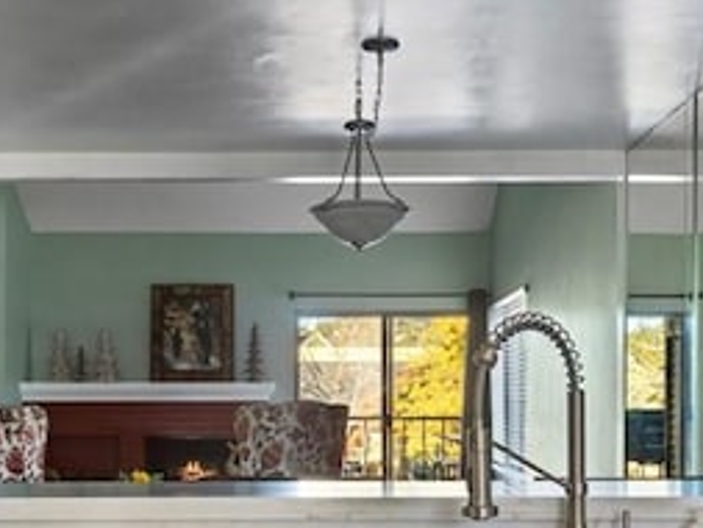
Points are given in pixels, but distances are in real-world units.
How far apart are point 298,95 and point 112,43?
946mm

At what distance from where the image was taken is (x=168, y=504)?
62.2 inches

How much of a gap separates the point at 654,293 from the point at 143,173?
2.56 metres

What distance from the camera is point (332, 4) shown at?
3232 millimetres

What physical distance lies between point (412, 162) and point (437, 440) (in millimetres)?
3333

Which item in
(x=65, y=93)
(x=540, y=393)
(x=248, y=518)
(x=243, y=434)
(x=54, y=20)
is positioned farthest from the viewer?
(x=540, y=393)

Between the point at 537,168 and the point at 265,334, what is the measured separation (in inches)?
125

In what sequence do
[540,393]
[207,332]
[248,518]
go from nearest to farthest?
[248,518] < [540,393] < [207,332]

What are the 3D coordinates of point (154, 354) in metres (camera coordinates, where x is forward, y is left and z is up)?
(7.90, 1.47, -0.68)

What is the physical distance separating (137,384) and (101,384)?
0.84 feet

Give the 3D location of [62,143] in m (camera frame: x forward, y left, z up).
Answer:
(5.22, 1.40, 0.57)

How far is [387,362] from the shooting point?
26.9 feet

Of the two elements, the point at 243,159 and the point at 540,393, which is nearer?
the point at 243,159

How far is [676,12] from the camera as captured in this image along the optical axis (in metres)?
3.25

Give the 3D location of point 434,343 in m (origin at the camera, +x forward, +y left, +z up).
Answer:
(8.27, -0.65, -0.62)

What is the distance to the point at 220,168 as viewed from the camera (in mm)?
5470

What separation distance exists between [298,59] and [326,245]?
430 centimetres

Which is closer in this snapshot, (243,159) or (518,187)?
(243,159)

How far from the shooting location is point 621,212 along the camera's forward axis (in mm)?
5104

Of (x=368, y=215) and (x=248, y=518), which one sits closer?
(x=248, y=518)

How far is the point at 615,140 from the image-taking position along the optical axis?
519 centimetres

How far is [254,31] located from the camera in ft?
11.4

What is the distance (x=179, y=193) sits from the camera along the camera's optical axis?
786 cm
